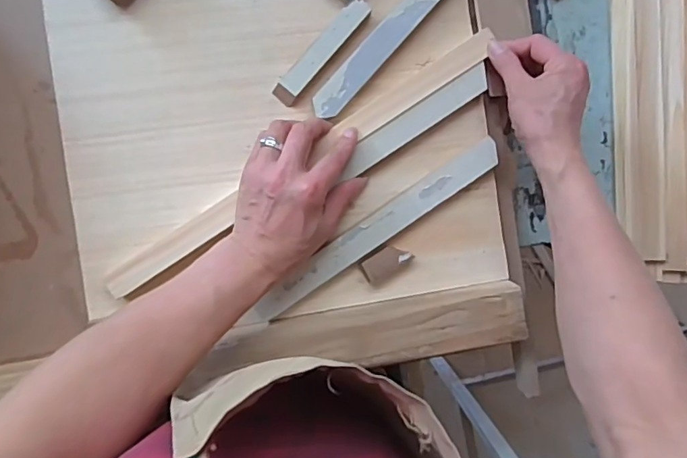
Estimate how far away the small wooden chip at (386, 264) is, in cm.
54.1
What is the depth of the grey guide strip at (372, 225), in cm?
53.8
